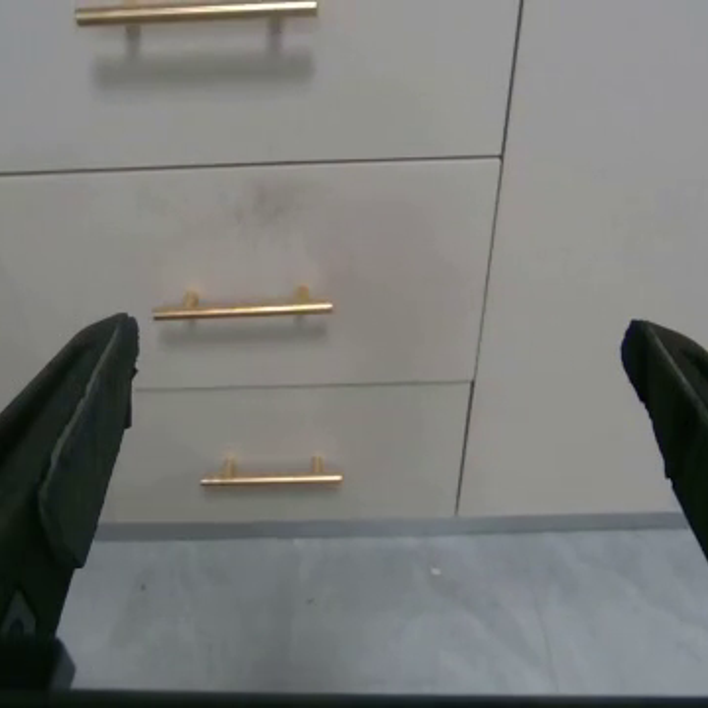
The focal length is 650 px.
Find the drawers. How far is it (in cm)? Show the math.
Pixel: (242, 276)
Edges: (19, 285), (485, 271)
Apparent size = sqrt((485 - 19)^2 + (285 - 271)^2) = 466 px
Actual size ≈ 41.1 cm
Distance from the camera = focal length * actual size / apparent size = 650 * 41.1 / 466 = 57.3 cm
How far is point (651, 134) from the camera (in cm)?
49.4
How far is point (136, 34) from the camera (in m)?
0.432
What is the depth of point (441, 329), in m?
0.614
